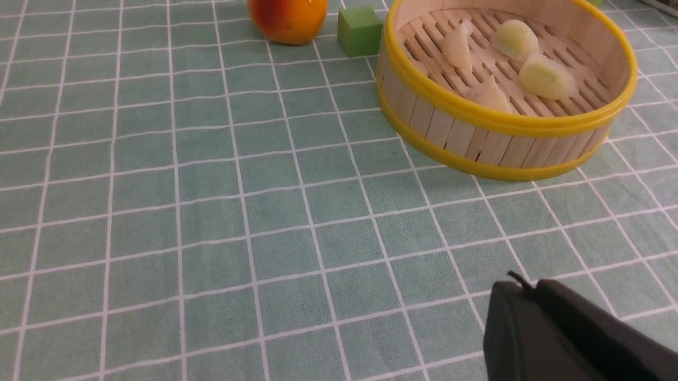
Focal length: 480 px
Query: Which side of the whitish dumpling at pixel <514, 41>, right or left in the camera view, faces away from the green cube at pixel <361, 25>?
Result: right
Query: If I put my fingers on the left side of the whitish dumpling, from the camera's view, are they between the whitish dumpling and the green cube at pixel <361, 25>?
Result: yes
